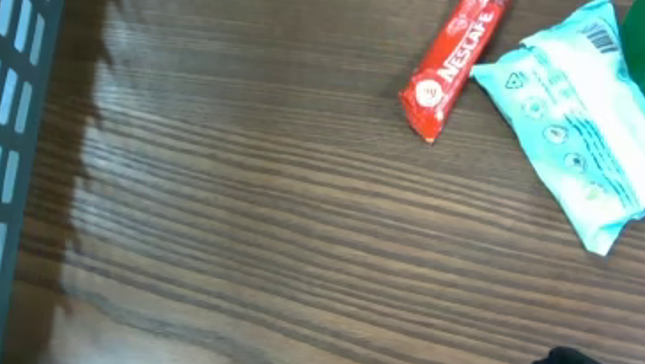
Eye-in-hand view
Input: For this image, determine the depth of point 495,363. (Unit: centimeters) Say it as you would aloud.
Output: Thirty-three centimetres
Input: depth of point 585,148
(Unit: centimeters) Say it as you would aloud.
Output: Thirty-one centimetres
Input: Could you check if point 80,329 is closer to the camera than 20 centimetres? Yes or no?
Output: No
